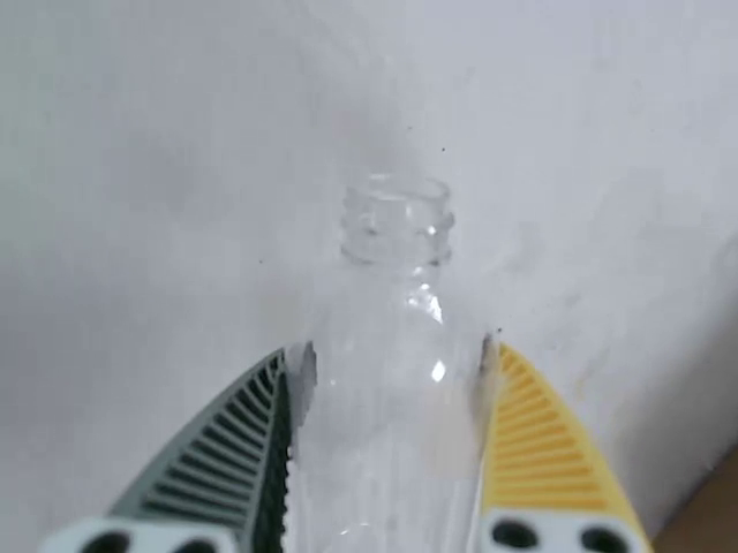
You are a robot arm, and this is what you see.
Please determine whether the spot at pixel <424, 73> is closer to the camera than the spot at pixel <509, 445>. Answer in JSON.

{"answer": false}

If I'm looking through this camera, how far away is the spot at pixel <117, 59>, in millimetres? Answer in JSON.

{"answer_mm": 150}

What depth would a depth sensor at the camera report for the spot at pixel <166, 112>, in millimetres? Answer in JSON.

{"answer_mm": 152}

